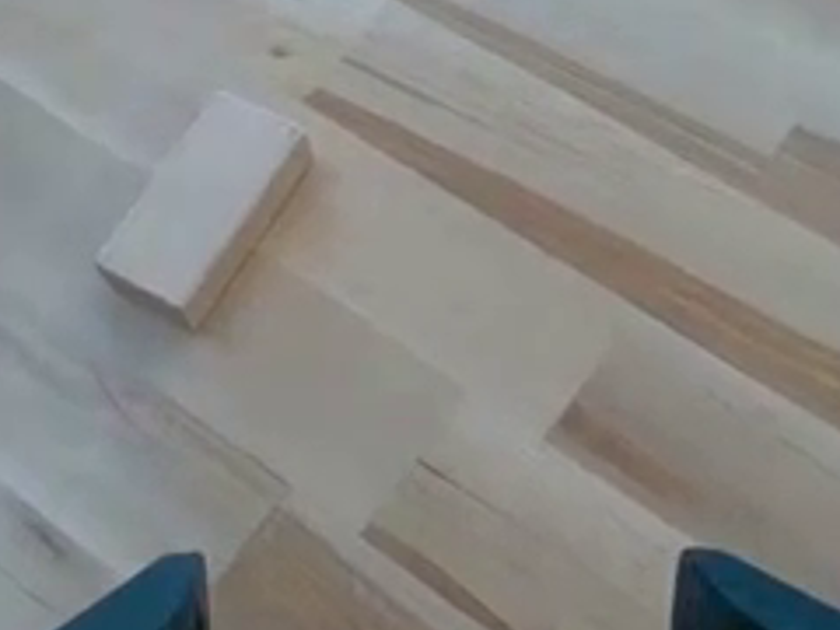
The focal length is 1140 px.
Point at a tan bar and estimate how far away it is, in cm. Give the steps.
Position in the image: (204, 208)
Endpoints: (146, 295), (271, 109)
Span in the image = √((271 - 146)² + (295 - 109)²) = 224 px
True span ≈ 6.2 cm
Depth = focal length · true span / span in the image = 1140 · 6.2 / 224 = 31.6 cm
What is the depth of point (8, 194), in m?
0.325
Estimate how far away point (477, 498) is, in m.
0.280
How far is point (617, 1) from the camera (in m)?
0.327
